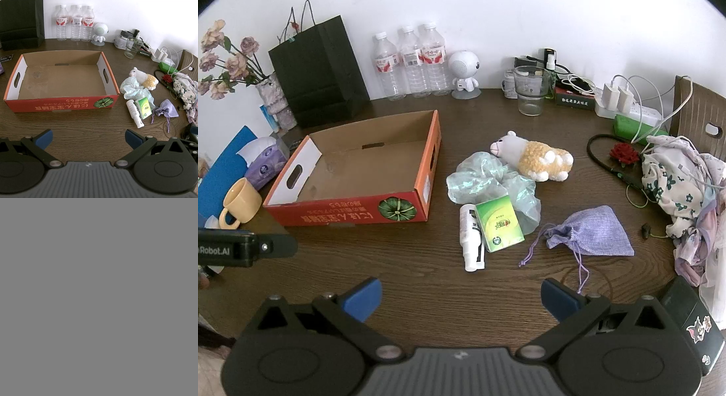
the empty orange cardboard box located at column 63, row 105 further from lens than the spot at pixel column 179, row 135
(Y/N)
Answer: N
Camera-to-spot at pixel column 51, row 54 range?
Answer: 0.395 meters
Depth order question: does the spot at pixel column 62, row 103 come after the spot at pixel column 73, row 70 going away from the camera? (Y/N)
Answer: N
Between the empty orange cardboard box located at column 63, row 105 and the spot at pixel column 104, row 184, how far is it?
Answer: 0.278 meters
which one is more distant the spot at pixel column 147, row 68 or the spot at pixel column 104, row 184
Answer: the spot at pixel column 147, row 68
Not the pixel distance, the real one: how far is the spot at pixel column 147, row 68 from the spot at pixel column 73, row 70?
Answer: 0.402 meters
